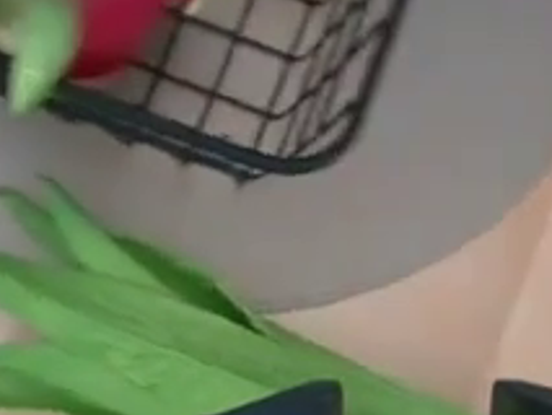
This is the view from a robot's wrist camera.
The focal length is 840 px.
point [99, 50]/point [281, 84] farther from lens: point [281, 84]
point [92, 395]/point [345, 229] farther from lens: point [345, 229]
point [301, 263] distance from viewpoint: 0.367 m
